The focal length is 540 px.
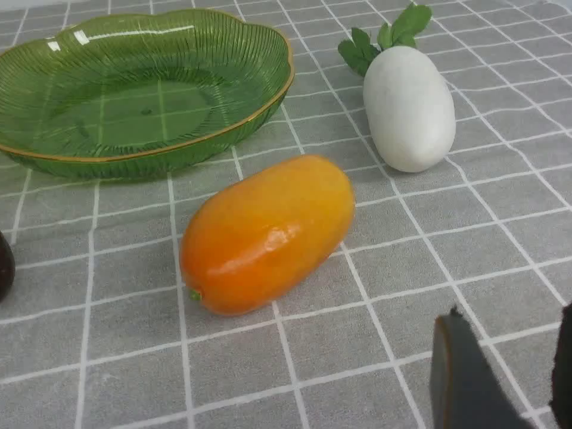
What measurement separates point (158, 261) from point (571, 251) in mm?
237

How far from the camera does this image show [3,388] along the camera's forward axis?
0.844 ft

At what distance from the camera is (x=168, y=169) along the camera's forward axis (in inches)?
14.49

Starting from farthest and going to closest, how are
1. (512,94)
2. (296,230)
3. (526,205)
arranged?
1. (512,94)
2. (526,205)
3. (296,230)

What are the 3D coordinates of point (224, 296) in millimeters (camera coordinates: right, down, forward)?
(-28, 38, 250)

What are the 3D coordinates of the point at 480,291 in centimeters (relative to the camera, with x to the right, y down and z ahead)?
(10.4, 4.1, 28.5)

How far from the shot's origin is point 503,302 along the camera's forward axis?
279 mm

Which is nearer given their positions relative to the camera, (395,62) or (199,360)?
(199,360)

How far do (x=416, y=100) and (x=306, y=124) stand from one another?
0.342 ft

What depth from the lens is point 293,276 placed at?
0.27 m

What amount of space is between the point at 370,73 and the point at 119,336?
24.8cm

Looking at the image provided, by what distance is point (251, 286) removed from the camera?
0.25 meters

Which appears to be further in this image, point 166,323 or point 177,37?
point 177,37

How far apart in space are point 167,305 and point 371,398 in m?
0.12

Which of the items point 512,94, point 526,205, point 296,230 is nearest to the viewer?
point 296,230

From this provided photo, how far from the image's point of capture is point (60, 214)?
356 millimetres

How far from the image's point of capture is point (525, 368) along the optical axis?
24.9cm

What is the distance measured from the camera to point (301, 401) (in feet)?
0.80

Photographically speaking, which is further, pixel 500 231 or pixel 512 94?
pixel 512 94

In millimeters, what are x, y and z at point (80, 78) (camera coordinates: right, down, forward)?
(-181, -119, 486)

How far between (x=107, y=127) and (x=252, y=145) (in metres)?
0.12

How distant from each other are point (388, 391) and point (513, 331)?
0.07 meters

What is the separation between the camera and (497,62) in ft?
1.61
